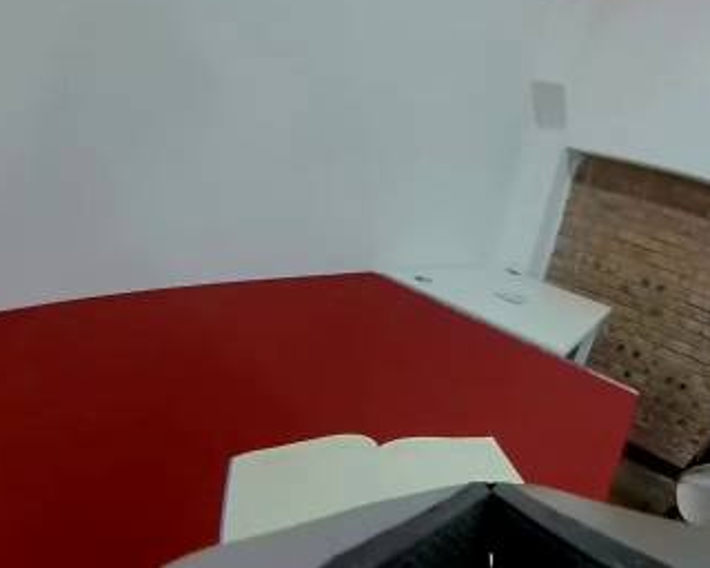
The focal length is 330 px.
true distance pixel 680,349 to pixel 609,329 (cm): 37.5
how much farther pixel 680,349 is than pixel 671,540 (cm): 100.3
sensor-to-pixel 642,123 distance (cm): 105.7
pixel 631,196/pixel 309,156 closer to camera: pixel 309,156
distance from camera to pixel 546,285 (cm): 134.2
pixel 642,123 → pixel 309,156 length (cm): 141.1
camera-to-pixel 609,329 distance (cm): 131.7
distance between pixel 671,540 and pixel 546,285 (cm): 152.7
